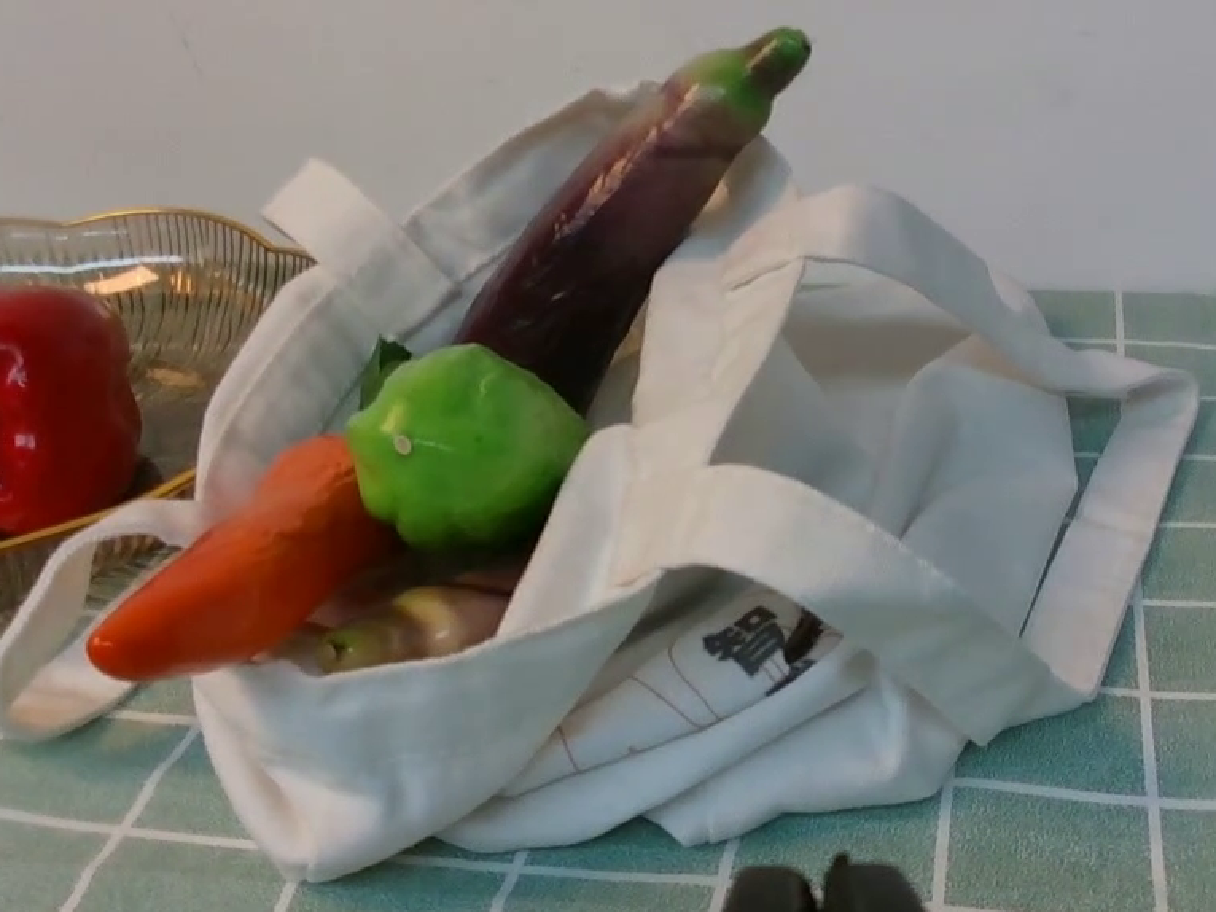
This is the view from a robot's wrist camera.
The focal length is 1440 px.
1. Estimate the carrot's real width, not how big it looks in the image. Use mm. No need to be exact. Leave out the unit.
29
2. The bag — depth? Use mm. No need to be exact. Leave out the unit.
290
